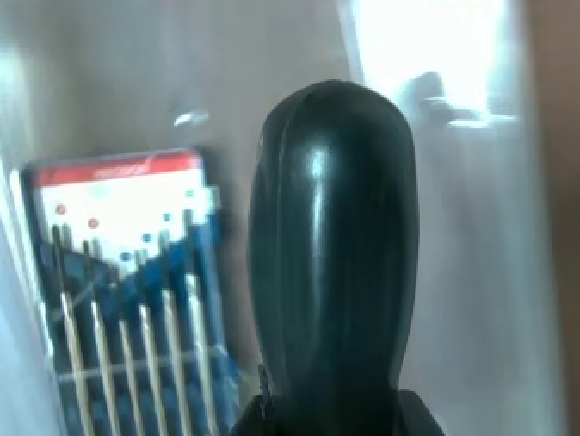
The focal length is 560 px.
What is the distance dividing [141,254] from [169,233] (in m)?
0.01

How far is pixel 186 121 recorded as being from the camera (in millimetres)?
242

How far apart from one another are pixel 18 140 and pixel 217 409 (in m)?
0.14

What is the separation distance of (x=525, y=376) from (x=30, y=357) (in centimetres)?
23.8

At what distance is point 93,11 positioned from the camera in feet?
0.76

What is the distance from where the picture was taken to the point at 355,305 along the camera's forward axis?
7.1 cm

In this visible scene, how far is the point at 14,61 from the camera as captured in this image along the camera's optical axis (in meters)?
0.23

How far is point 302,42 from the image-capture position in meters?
0.25

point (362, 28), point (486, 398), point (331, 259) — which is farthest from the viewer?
point (486, 398)

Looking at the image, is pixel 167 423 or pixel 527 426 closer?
pixel 167 423

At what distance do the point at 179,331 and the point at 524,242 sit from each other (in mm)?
172

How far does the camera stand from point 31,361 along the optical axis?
0.24m

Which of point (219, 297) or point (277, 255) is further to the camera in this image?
point (219, 297)

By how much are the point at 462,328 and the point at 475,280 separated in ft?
0.08

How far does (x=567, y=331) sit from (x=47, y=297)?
0.829 feet

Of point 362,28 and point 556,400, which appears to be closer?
point 362,28

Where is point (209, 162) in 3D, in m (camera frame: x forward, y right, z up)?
(0.245, -0.034, 0.024)

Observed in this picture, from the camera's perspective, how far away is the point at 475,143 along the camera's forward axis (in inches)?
10.39

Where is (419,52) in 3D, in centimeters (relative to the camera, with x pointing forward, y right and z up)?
(25.5, 6.0, 7.6)

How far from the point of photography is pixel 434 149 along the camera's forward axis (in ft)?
0.85

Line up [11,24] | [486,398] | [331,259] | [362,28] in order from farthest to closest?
[486,398]
[362,28]
[11,24]
[331,259]

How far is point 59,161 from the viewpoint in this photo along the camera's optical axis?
0.23 meters

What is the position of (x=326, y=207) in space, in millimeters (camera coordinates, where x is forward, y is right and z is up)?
(69, 5, 1)
